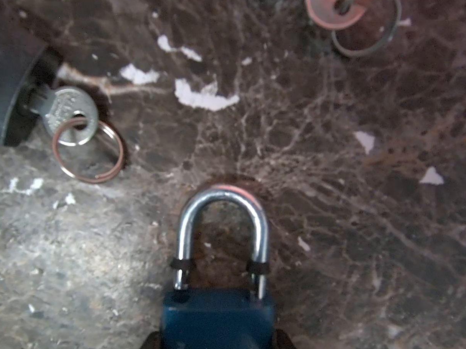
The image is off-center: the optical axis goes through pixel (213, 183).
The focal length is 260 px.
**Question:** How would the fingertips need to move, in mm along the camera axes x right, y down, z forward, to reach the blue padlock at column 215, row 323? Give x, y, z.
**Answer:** (2, -12, -11)

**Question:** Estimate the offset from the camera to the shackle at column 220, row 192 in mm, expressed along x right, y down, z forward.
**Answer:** (2, -1, 85)

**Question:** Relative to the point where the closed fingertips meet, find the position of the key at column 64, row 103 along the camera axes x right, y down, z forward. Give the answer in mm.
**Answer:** (-45, -78, -15)

